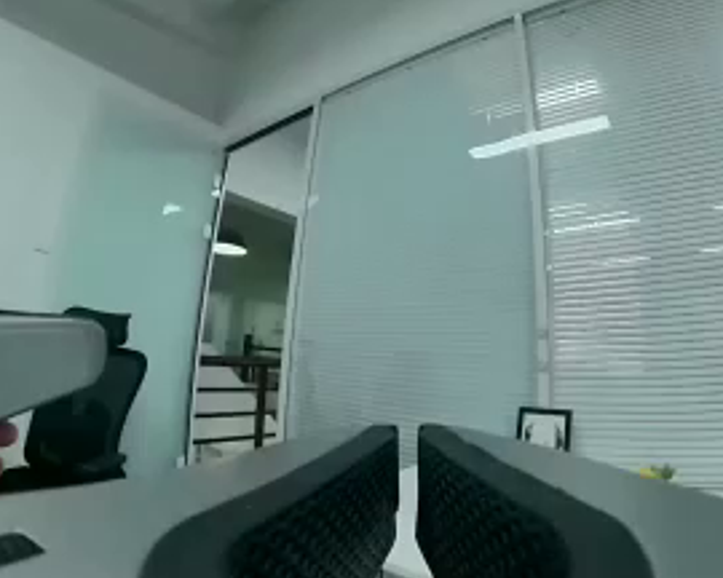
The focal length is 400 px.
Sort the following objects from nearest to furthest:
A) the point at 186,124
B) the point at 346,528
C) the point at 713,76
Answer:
the point at 346,528 → the point at 713,76 → the point at 186,124

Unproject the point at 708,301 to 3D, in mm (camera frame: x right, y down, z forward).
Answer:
(870, 56, 812)

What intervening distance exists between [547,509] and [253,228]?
288.7cm

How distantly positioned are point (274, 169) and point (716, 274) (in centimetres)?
235.3

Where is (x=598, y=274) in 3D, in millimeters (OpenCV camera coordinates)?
(664, -29, 1020)

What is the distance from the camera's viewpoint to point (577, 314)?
1.045m

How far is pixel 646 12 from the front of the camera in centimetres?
95.7

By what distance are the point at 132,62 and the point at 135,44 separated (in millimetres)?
151

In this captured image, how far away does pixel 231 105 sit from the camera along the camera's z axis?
2.713 m

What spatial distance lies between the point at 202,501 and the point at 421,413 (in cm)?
135.0

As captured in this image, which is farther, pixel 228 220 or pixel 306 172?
pixel 228 220

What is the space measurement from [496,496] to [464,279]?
1.283 m

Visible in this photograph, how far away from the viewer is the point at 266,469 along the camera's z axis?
0.088 m

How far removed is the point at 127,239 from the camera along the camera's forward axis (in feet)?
7.332

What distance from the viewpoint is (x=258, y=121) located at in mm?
2392

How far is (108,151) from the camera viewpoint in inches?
84.47

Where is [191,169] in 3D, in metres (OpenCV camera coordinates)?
(-1.147, -0.768, 2.540)

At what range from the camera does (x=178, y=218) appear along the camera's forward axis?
2468 millimetres

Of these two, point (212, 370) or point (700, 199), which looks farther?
point (212, 370)

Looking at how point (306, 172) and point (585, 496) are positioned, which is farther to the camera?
point (306, 172)

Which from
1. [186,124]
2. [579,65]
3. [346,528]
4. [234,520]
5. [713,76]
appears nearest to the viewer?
[234,520]

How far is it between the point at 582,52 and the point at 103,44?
274.2 centimetres

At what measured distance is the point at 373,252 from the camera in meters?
1.604
